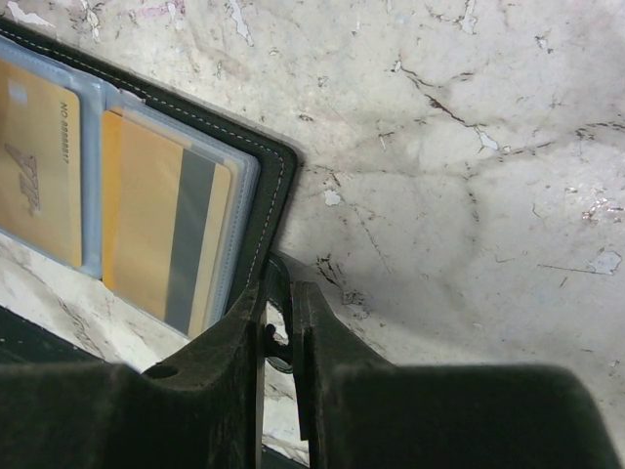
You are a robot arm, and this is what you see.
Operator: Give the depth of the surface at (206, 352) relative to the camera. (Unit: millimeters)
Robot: 83 millimeters or so.
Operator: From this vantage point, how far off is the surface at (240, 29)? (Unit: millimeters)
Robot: 127 millimeters or so.
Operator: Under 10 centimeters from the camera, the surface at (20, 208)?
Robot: No.
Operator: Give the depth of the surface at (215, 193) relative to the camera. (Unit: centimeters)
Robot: It's about 14.2 centimeters away.
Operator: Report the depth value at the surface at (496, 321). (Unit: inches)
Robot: Estimated at 5.6 inches.
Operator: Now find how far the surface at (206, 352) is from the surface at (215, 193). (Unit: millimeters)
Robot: I get 70 millimeters.
